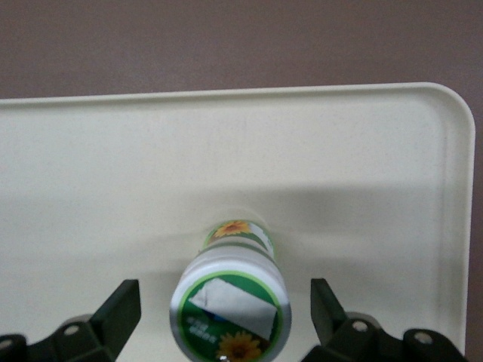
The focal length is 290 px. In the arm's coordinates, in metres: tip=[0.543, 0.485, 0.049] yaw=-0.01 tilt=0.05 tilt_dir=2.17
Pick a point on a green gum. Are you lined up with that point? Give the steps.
Green gum: pixel (232, 305)
Going straight down, the gripper lands at: (226, 281)
Offset right in the image ≈ 0.005 m
Offset up in the image ≈ 0.001 m
Image right, in the arm's axes = (cos(yaw), sin(yaw)) = (cos(-0.01), sin(-0.01)) = (1.000, -0.010)
Image up, in the arm's axes = (-sin(yaw), cos(yaw)) = (0.010, 1.000)
Move = offset right × image right + offset up × image up = 0.005 × (1.000, -0.010) + 0.001 × (0.010, 1.000) = (0.005, 0.001) m
Goal = tip + move = (0.543, 0.485) + (0.005, 0.001) = (0.548, 0.486) m
Distance to move = √(0.005² + 0.001²) = 0.005 m
Lined up (within 0.02 m)? 0.005 < 0.02, so yes
